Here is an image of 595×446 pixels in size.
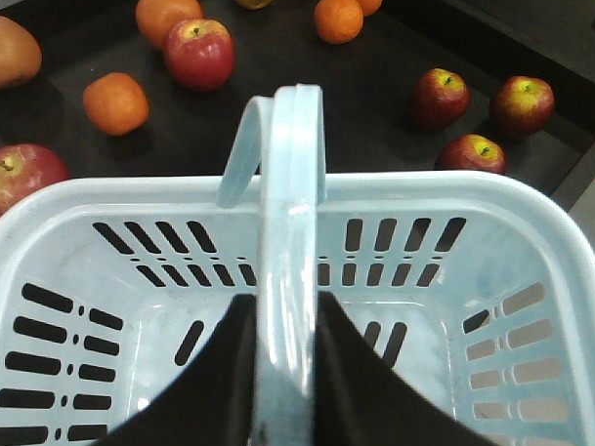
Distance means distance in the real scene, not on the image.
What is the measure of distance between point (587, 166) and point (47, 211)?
1.842 feet

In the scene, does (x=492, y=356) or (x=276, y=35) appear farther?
(x=276, y=35)

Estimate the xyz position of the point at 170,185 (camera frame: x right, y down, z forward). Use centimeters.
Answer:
(-6.2, -1.8, 23.7)

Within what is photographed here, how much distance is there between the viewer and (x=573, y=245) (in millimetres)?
207

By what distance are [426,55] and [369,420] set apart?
0.768 m

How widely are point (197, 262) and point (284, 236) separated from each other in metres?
0.200

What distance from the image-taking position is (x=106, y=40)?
0.719 meters

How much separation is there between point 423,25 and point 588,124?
0.283 metres

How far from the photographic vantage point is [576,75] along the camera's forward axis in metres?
0.649

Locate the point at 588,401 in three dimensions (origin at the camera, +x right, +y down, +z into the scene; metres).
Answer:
(0.111, 0.068, 0.192)

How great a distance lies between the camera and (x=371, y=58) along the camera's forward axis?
0.743 meters

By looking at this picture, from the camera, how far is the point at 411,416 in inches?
2.78

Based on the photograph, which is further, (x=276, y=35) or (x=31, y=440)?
(x=276, y=35)

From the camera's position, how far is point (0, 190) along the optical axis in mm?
471

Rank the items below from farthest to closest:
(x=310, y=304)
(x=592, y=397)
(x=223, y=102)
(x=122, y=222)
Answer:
(x=223, y=102), (x=122, y=222), (x=592, y=397), (x=310, y=304)

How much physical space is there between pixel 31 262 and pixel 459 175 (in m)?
0.213

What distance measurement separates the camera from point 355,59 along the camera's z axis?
739 mm

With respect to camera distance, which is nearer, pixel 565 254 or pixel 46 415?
pixel 565 254

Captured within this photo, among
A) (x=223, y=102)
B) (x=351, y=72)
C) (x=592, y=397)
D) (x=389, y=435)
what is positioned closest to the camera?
(x=389, y=435)

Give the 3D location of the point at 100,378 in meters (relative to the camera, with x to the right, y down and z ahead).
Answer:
(-0.126, 0.099, 0.313)

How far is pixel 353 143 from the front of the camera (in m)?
0.644

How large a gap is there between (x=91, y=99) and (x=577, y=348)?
0.550 m

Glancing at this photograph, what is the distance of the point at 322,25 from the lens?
28.01 inches
